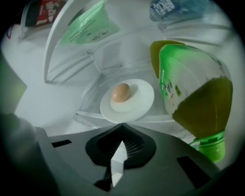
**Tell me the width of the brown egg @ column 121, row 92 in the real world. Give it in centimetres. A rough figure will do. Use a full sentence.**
The true width of the brown egg @ column 121, row 92 is 4 cm.

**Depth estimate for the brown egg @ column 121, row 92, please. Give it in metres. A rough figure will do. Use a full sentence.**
From where the picture was taken, the brown egg @ column 121, row 92 is about 0.14 m away.

